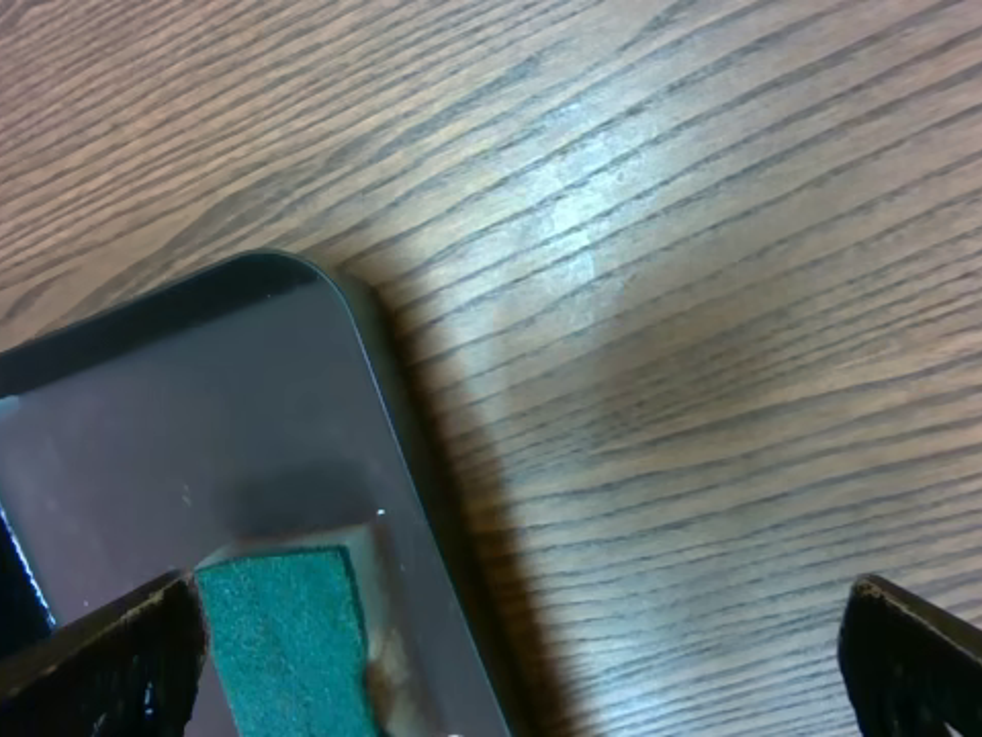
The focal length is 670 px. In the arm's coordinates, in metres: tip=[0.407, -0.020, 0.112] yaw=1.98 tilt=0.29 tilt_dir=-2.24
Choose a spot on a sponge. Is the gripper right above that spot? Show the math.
Sponge: pixel (281, 635)
Going straight down, the gripper lands at: (572, 412)
Offset right in the picture ≈ -0.088 m
Offset up in the picture ≈ -0.071 m
Picture right, in the arm's axes = (cos(yaw), sin(yaw)) = (cos(1.98), sin(1.98)) = (-0.398, 0.917)
Picture up, in the arm's axes = (-sin(yaw), cos(yaw)) = (-0.917, -0.398)
Move = offset right · picture right + offset up · picture up = -0.088 · (-0.398, 0.917) + (-0.071) · (-0.917, -0.398) = (0.100, -0.052) m
New position = tip + move = (0.407, -0.020) + (0.100, -0.052) = (0.507, -0.072) m
Length of the move = √(0.100² + (-0.052)²) = 0.113 m
Lined up (within 0.02 m)? 0.113 ≥ 0.02, so no
